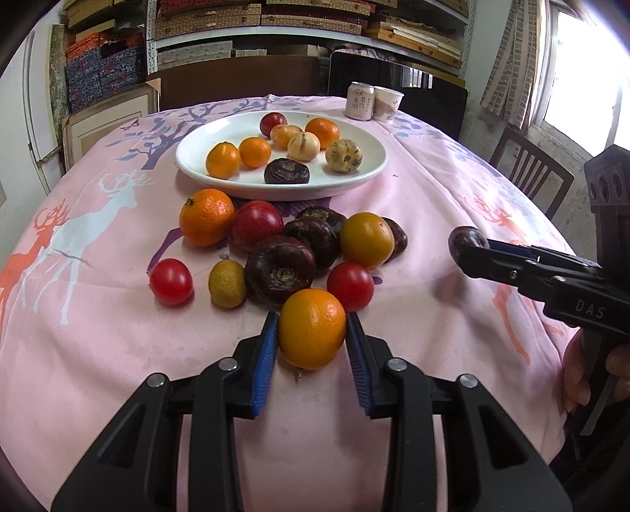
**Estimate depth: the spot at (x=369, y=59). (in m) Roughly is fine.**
Roughly 0.90 m.

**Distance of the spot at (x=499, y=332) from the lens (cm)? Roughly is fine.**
Its depth is about 14 cm.

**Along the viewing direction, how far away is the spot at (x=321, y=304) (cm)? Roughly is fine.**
Depth: 11 cm.

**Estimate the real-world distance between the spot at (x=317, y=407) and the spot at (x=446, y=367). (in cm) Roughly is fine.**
Best guess: 8 cm.

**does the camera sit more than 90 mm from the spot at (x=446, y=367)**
Yes

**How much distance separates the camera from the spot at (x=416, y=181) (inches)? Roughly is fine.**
The camera is 12 in from the spot at (x=416, y=181).

